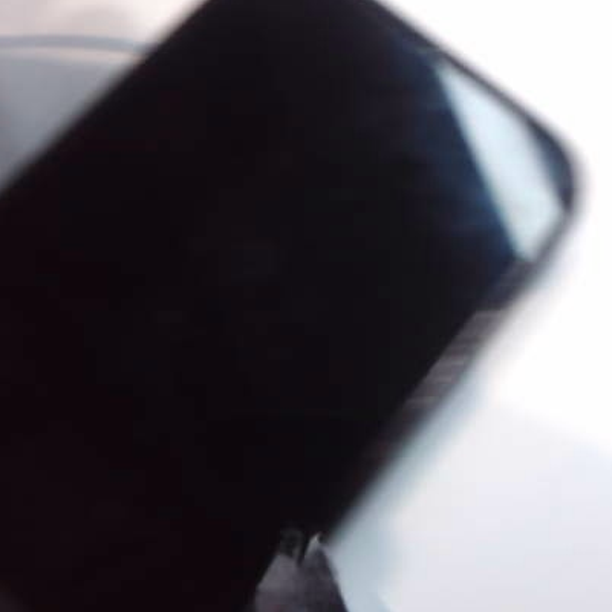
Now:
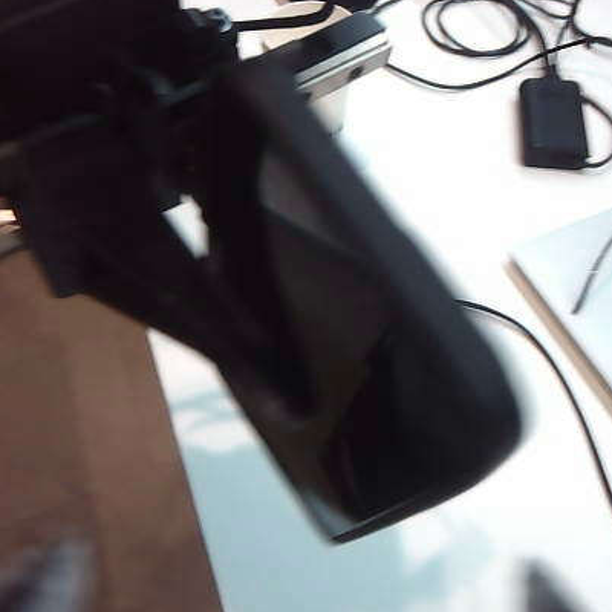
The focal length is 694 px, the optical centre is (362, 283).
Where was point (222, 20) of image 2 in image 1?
out of view
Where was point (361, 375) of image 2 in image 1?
moved
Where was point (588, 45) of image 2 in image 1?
out of view
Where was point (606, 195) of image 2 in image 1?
out of view
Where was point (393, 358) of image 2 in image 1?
moved
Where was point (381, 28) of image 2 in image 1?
out of view
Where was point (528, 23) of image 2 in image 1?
out of view
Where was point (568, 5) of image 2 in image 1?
out of view
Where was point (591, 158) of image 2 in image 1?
out of view
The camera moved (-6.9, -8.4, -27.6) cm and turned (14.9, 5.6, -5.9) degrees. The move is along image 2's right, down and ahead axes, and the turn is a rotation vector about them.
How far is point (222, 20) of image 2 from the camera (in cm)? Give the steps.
Match in image 1: out of view, so can't triangulate
Depth: about 20.2 cm
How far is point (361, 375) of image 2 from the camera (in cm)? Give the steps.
Match in image 1: it moved, so can't triangulate
Depth: about 13.8 cm
